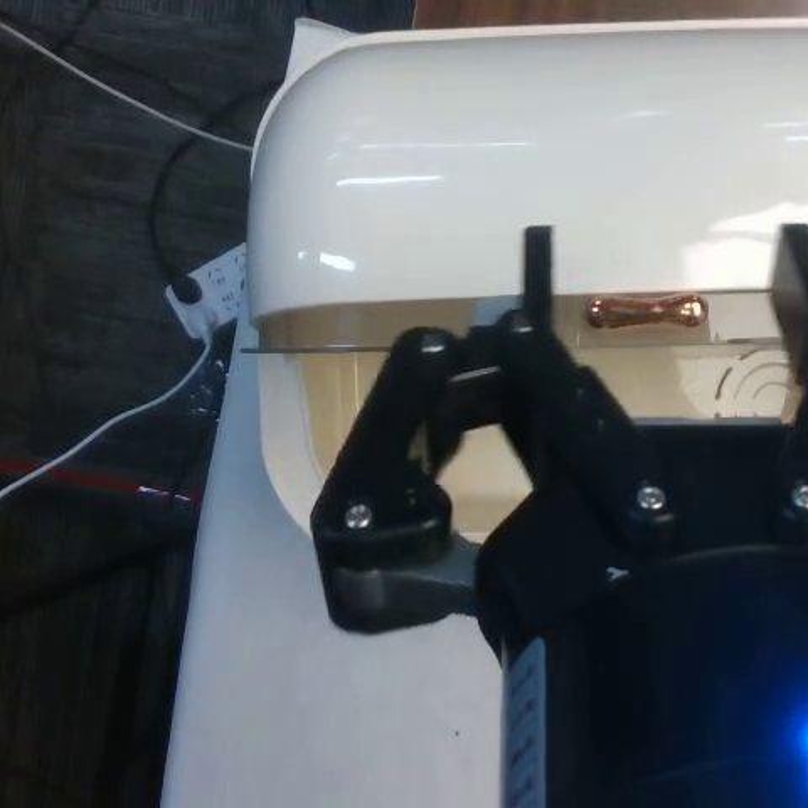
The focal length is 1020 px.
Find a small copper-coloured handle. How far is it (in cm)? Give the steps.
Position in the image: (685, 310)
Endpoints: (586, 310), (707, 310)
Size in pixels = 707 − 586 = 121 px
True size ≈ 4.4 cm
Depth = focal length × true size / size in pixels = 1020 × 4.4 / 121 = 37.1 cm
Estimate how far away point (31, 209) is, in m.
1.496
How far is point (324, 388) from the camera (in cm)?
53.8
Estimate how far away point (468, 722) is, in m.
0.651
